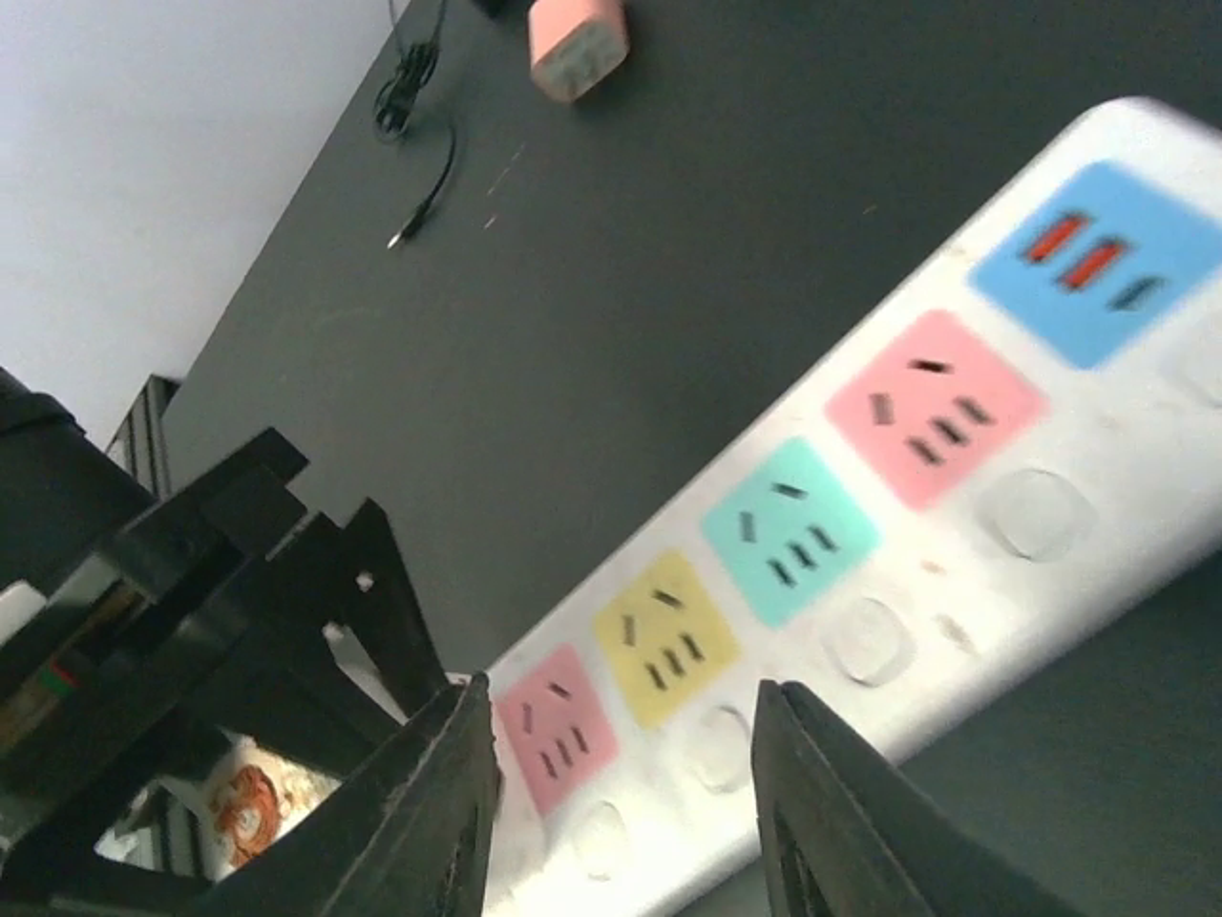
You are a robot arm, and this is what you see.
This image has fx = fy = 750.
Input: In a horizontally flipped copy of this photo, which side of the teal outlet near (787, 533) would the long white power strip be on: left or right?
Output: left
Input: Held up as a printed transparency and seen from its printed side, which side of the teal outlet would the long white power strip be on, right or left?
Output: right
